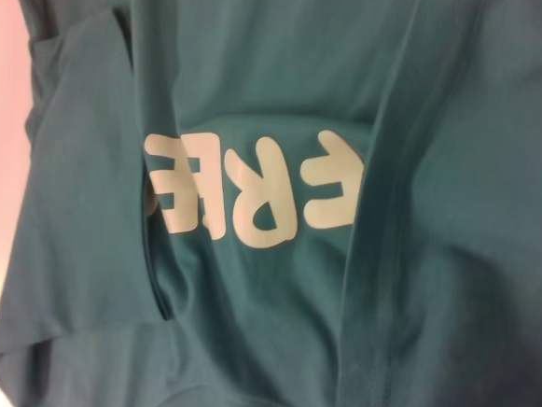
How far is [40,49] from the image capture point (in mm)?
385

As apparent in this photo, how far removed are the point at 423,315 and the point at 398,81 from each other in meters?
0.090

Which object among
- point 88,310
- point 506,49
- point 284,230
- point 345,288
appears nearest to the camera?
point 506,49

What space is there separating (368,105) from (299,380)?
0.131 m

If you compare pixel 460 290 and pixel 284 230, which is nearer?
pixel 460 290

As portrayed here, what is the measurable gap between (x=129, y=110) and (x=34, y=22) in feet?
0.388

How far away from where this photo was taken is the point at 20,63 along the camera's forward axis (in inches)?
16.77

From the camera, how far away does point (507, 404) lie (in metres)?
0.202

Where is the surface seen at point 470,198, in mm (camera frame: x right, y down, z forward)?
(73, -2, 208)

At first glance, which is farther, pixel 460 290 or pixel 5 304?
pixel 5 304

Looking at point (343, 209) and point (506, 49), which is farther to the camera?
point (343, 209)

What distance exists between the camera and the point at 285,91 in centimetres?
27.1

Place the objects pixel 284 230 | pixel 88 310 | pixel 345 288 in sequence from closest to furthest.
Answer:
pixel 345 288
pixel 284 230
pixel 88 310

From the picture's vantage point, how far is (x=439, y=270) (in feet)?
0.697

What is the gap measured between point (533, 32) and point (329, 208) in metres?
0.106

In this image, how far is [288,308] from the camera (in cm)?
27.0

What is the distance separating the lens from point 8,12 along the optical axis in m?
0.438

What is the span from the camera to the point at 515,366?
0.200m

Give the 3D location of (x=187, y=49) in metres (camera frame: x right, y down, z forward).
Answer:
(-0.046, -0.085, 0.314)

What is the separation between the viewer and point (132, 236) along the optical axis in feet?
1.068

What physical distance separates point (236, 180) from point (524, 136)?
135 millimetres

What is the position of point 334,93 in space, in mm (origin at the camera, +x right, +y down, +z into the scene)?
(29, -49, 255)

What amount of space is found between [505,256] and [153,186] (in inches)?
7.57
